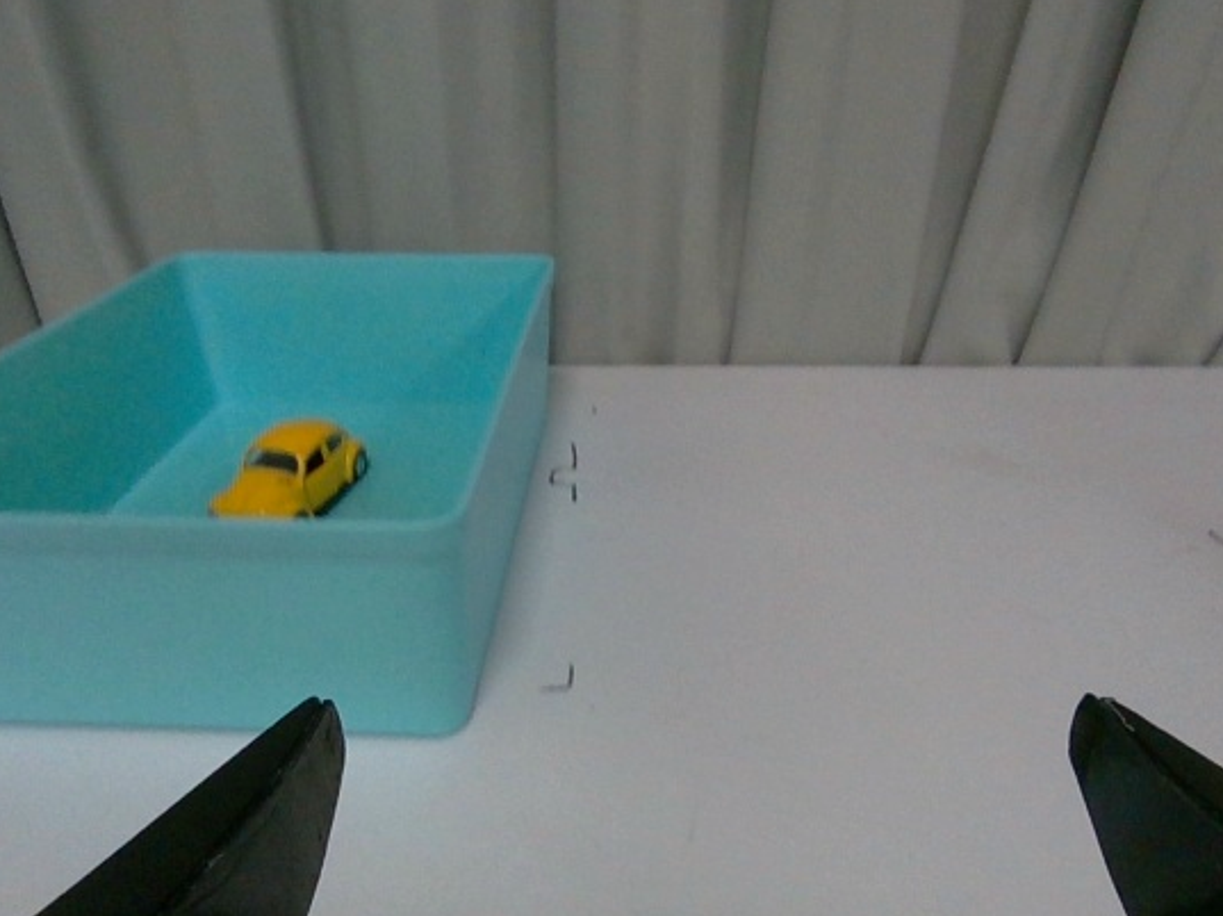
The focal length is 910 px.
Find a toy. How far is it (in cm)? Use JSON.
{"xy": [301, 465], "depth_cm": 46.9}
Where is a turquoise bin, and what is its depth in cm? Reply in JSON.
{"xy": [226, 342], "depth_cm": 59.4}
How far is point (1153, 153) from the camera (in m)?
0.557
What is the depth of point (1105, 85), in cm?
54.6
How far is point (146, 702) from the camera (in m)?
0.358
